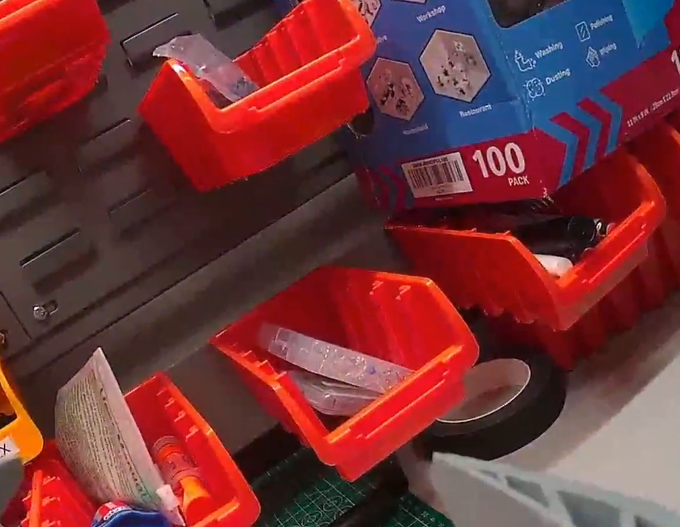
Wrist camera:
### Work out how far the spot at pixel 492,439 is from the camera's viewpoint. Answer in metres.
0.438

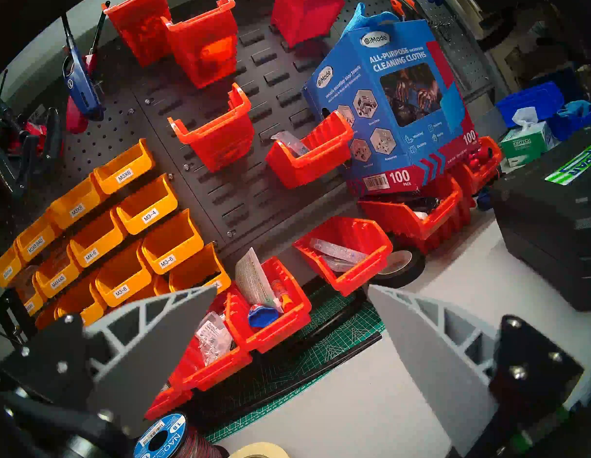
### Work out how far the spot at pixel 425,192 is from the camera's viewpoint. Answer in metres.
0.395

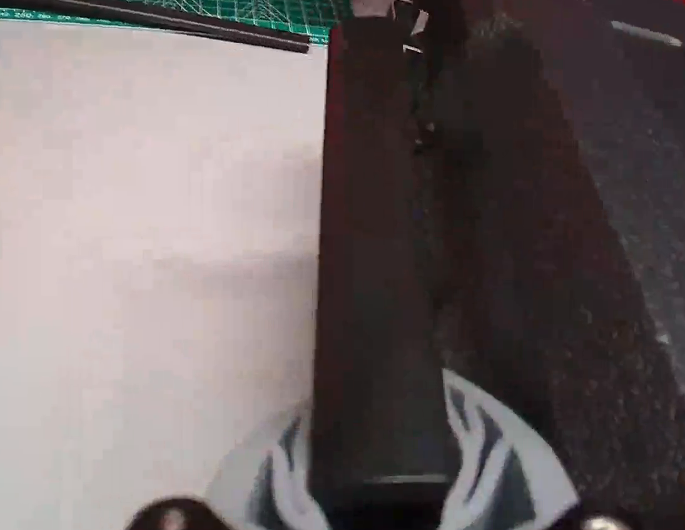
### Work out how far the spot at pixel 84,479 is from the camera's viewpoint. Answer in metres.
0.164

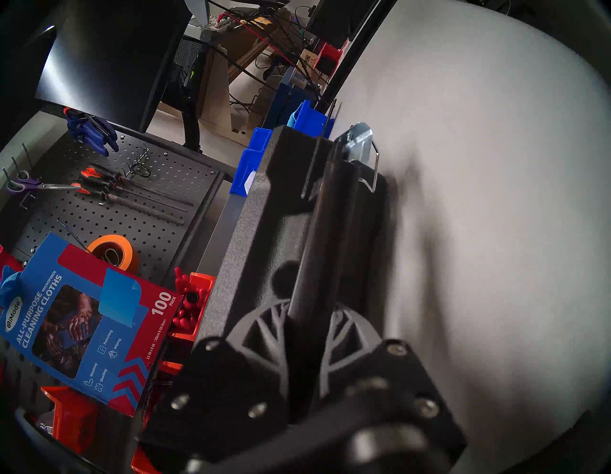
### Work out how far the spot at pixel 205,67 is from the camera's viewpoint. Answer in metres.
0.685

